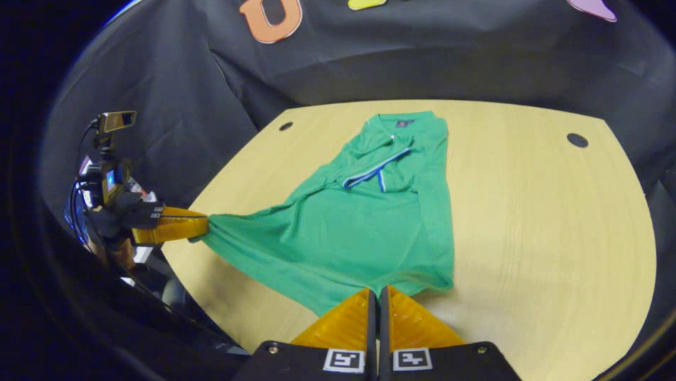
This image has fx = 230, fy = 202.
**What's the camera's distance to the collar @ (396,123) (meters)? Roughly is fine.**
Somewhere near 0.50 meters.

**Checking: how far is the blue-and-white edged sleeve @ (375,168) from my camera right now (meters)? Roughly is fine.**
Looks like 0.40 meters.

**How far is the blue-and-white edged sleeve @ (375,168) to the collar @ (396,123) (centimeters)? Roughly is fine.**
Around 19 centimeters, point to point.

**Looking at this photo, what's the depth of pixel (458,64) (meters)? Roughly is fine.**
Roughly 0.43 meters from the viewpoint.

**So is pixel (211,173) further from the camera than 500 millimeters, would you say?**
yes

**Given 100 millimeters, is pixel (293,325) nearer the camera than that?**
no

